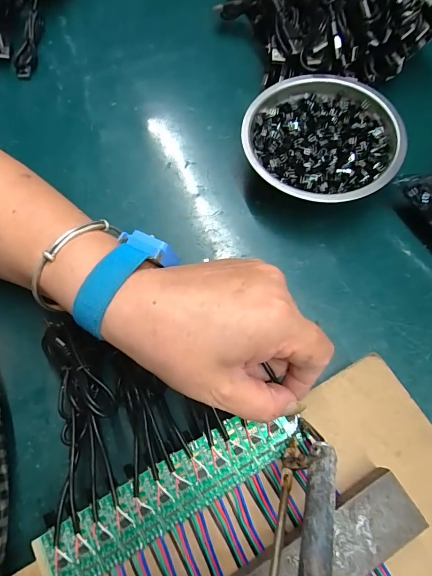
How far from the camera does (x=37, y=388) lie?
0.260 m

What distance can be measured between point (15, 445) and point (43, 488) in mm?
37

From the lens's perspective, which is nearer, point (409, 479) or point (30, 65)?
point (409, 479)

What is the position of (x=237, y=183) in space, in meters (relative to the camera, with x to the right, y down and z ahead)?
(0.020, -0.095, 0.323)

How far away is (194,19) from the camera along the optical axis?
0.413m

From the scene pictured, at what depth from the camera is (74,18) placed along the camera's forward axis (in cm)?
41.6

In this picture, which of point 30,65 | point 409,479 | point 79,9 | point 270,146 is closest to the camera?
point 409,479

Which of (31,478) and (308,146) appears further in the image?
(308,146)

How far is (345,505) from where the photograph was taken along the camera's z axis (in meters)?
0.181

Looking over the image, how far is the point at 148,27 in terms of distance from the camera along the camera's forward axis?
1.380 ft

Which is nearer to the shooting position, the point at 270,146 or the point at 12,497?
the point at 12,497

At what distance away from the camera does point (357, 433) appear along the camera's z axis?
211 mm

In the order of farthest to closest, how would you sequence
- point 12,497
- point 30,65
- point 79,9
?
point 79,9 → point 30,65 → point 12,497

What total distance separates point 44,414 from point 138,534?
0.109 m

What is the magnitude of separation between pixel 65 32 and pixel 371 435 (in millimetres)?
499

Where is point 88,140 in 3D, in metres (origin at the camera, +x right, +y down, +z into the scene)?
(-0.123, -0.144, 0.345)

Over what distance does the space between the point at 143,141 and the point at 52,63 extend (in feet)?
0.514

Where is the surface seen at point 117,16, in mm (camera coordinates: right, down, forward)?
(-119, -326, 426)

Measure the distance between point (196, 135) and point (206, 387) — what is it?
0.860 feet

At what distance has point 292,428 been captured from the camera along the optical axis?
0.691 ft

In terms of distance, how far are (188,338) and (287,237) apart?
0.168 meters

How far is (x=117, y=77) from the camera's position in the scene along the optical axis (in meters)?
0.384

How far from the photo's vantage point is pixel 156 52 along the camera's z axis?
1.309 feet
